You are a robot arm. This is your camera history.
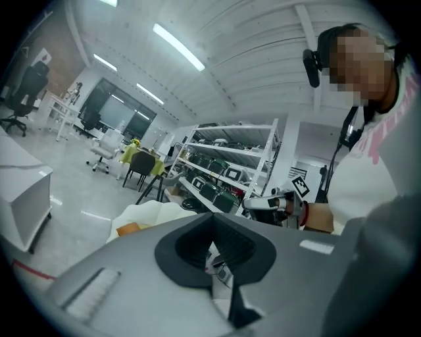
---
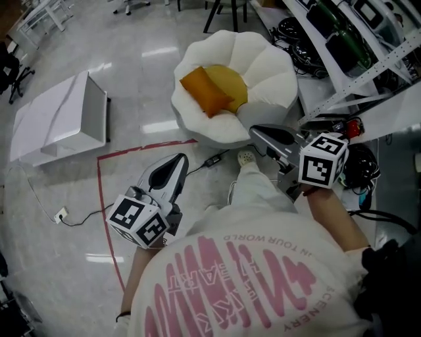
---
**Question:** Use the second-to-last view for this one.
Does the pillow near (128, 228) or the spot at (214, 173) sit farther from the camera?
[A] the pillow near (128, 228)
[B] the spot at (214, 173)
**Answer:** B

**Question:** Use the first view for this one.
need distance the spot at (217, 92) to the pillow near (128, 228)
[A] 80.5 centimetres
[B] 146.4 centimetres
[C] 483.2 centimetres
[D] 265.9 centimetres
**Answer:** D

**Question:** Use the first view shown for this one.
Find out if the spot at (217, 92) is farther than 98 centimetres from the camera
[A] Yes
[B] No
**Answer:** A

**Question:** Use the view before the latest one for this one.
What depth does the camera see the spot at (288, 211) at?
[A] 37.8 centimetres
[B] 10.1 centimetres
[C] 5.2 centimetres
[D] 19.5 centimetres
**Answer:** D

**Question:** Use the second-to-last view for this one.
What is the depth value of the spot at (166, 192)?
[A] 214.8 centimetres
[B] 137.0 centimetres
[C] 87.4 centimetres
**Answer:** A

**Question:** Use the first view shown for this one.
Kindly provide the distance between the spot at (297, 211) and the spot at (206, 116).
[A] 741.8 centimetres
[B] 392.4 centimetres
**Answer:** B

